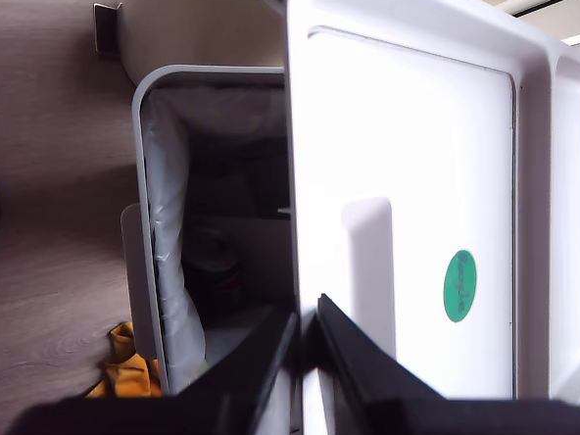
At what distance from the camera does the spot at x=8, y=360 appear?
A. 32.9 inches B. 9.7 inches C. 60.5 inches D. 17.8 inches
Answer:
A. 32.9 inches
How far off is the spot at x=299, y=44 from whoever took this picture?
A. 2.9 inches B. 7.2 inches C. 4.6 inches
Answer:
C. 4.6 inches
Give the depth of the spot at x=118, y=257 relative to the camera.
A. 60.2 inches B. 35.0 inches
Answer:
B. 35.0 inches
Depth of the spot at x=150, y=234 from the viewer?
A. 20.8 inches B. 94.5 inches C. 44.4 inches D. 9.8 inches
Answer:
D. 9.8 inches
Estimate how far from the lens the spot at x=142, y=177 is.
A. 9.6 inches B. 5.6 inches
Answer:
A. 9.6 inches
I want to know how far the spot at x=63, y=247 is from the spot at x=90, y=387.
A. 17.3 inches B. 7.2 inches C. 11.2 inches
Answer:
C. 11.2 inches
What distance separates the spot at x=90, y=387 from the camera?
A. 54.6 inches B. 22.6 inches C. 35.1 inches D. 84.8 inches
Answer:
C. 35.1 inches
